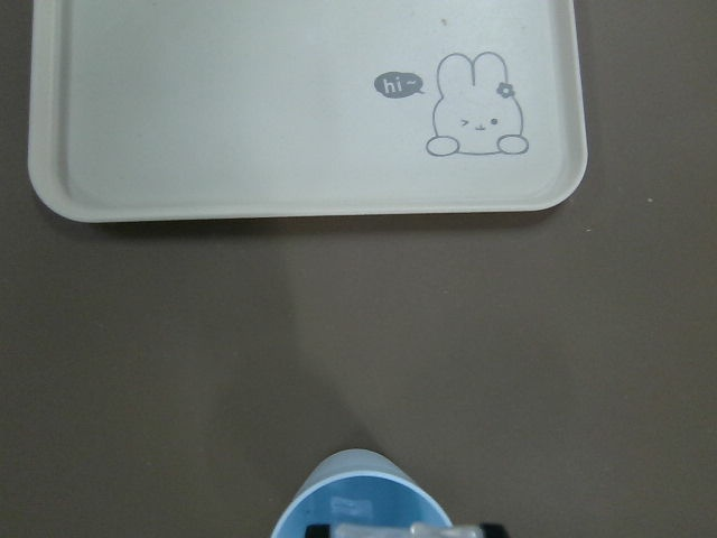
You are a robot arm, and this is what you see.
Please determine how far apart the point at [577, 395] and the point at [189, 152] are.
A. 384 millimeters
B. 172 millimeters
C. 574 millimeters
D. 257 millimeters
D

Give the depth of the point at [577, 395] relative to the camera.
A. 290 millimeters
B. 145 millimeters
A

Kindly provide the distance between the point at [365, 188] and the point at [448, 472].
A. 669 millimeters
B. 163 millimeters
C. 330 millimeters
B

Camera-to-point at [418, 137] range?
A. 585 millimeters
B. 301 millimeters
B

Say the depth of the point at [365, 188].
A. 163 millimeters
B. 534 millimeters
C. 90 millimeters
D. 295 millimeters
D

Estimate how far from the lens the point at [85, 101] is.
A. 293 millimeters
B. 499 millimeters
A

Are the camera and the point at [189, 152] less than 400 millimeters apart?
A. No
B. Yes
B

